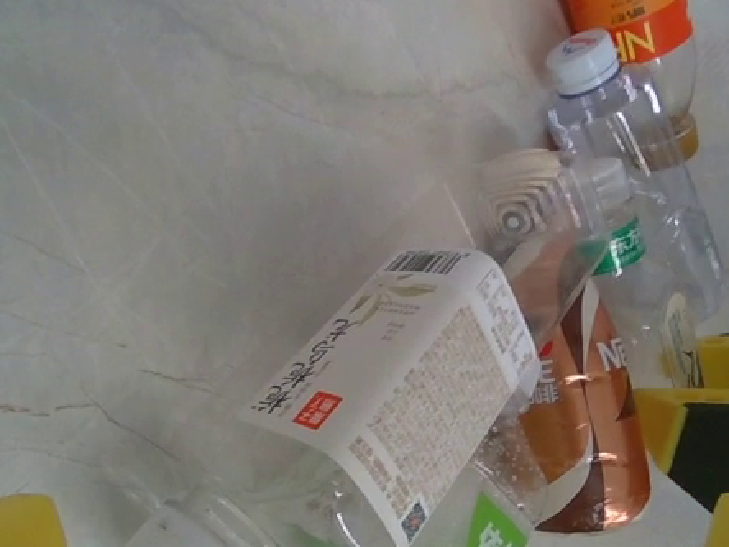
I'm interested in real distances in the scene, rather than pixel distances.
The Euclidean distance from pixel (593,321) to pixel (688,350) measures 7.7 centimetres.
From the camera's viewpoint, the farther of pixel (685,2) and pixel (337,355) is pixel (685,2).
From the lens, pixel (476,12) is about 30.7 centimetres away.
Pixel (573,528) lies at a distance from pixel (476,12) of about 23.5 centimetres.
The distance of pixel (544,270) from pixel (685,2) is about 17.6 centimetres.
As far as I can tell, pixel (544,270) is 27.4 centimetres from the camera.
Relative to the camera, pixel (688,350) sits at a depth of 30.7 centimetres.
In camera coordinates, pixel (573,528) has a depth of 25.5 centimetres.
